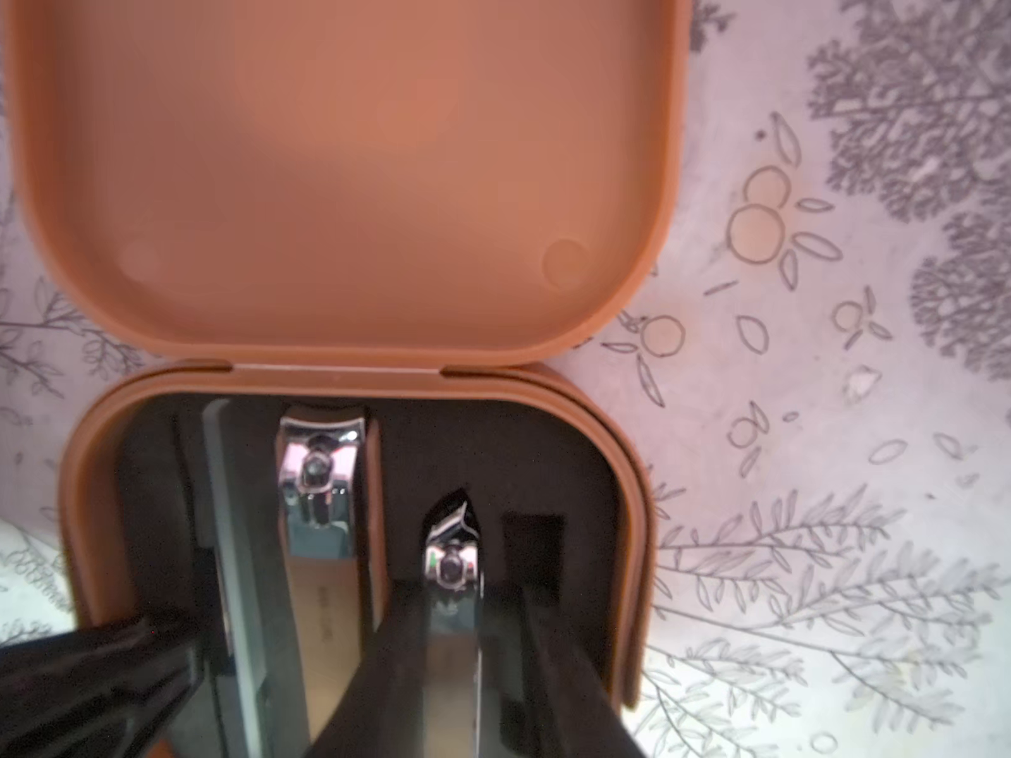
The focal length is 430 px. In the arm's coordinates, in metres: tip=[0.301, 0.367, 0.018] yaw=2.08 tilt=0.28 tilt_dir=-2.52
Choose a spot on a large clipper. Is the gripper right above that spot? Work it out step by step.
Large clipper: pixel (325, 499)
Going straight down, the gripper lands at: (473, 617)
Error right in the image ≈ -0.030 m
Error up in the image ≈ 0.029 m
Image right, in the arm's axes = (cos(yaw), sin(yaw)) = (cos(2.08), sin(2.08)) = (-0.487, 0.873)
Image up, in the arm's axes = (-sin(yaw), cos(yaw)) = (-0.873, -0.487)
Move = error right · image right + error up · image up = -0.030 · (-0.487, 0.873) + 0.029 · (-0.873, -0.487) = (-0.011, -0.040) m
Target = tip + move = (0.301, 0.367) + (-0.011, -0.040) = (0.290, 0.327) m
Length of the move = √((-0.011)² + (-0.040)²) = 0.041 m
Lined up (within 0.02 m)? 0.041 ≥ 0.02, so no
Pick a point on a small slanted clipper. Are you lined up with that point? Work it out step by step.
Small slanted clipper: pixel (453, 545)
Going straight down, the gripper lands at: (473, 617)
Error right in the image ≈ -0.005 m
Error up in the image ≈ 0.019 m
Image right, in the arm's axes = (cos(yaw), sin(yaw)) = (cos(2.08), sin(2.08)) = (-0.487, 0.873)
Image up, in the arm's axes = (-sin(yaw), cos(yaw)) = (-0.873, -0.487)
Move = error right · image right + error up · image up = -0.005 · (-0.487, 0.873) + 0.019 · (-0.873, -0.487) = (-0.014, -0.014) m
Target = tip + move = (0.301, 0.367) + (-0.014, -0.014) = (0.287, 0.353) m
Length of the move = √((-0.014)² + (-0.014)²) = 0.01980 m
Lined up (within 0.02 m)? 0.01980 < 0.02, so yes
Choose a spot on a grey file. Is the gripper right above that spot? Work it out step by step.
Grey file: pixel (227, 526)
Going straight down, the gripper lands at: (473, 617)
Error right in the image ≈ -0.053 m
Error up in the image ≈ 0.020 m
Image right, in the arm's axes = (cos(yaw), sin(yaw)) = (cos(2.08), sin(2.08)) = (-0.487, 0.873)
Image up, in the arm's axes = (-sin(yaw), cos(yaw)) = (-0.873, -0.487)
Move = error right · image right + error up · image up = -0.053 · (-0.487, 0.873) + 0.020 · (-0.873, -0.487) = (0.008, -0.056) m
Target = tip + move = (0.301, 0.367) + (0.008, -0.056) = (0.309, 0.311) m
Length of the move = √(0.008² + (-0.056)²) = 0.057 m
Lined up (within 0.02 m)? 0.057 ≥ 0.02, so no
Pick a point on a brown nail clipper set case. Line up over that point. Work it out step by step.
Brown nail clipper set case: pixel (356, 396)
Going straight down, the gripper lands at: (473, 617)
Error right in the image ≈ -0.024 m
Error up in the image ≈ 0.048 m
Image right, in the arm's axes = (cos(yaw), sin(yaw)) = (cos(2.08), sin(2.08)) = (-0.487, 0.873)
Image up, in the arm's axes = (-sin(yaw), cos(yaw)) = (-0.873, -0.487)
Move = error right · image right + error up · image up = -0.024 · (-0.487, 0.873) + 0.048 · (-0.873, -0.487) = (-0.030, -0.044) m
Target = tip + move = (0.301, 0.367) + (-0.030, -0.044) = (0.271, 0.323) m
Length of the move = √((-0.030)² + (-0.044)²) = 0.053 m
Lined up already (within 0.02 m)? 0.053 ≥ 0.02, so no
